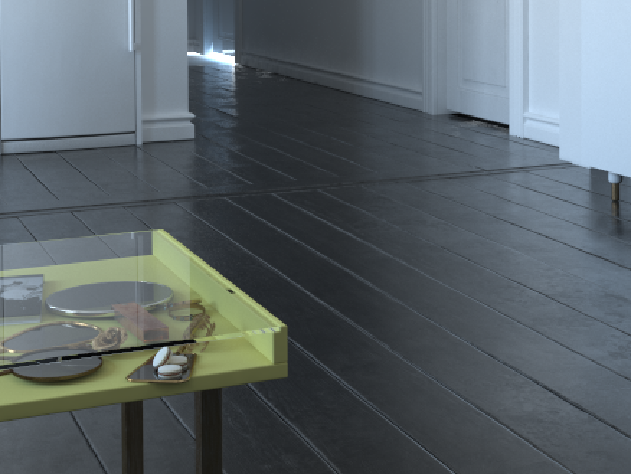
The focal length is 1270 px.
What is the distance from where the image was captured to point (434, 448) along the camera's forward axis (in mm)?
2293

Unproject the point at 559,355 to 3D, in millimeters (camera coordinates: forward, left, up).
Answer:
(2763, -519, -247)

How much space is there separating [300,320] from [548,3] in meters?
2.89

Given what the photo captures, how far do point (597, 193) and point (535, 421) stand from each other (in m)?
2.21

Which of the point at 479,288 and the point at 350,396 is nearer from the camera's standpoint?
the point at 350,396

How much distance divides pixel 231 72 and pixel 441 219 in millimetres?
5058

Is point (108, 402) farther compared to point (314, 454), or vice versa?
point (314, 454)

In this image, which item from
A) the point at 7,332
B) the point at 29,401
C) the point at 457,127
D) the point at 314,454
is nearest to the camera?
the point at 29,401

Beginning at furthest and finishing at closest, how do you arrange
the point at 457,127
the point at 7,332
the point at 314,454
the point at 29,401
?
the point at 7,332
the point at 457,127
the point at 314,454
the point at 29,401

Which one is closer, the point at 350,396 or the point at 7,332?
the point at 350,396

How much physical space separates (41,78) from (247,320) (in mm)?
2651

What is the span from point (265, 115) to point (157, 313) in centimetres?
139

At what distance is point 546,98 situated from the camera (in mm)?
5566

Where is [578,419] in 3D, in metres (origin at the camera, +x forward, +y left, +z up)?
(2.40, -0.48, -0.33)

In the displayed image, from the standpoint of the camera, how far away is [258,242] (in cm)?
383

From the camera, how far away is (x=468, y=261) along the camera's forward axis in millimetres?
3558

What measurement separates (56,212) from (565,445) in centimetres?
243

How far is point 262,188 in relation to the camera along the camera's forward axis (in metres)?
4.64

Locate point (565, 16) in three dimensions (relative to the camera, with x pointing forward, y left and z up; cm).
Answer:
(498, -100, 87)

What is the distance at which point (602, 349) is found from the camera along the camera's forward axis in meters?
2.79

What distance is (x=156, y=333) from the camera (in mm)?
7754

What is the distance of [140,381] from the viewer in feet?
5.13

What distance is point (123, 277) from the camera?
21.1 feet
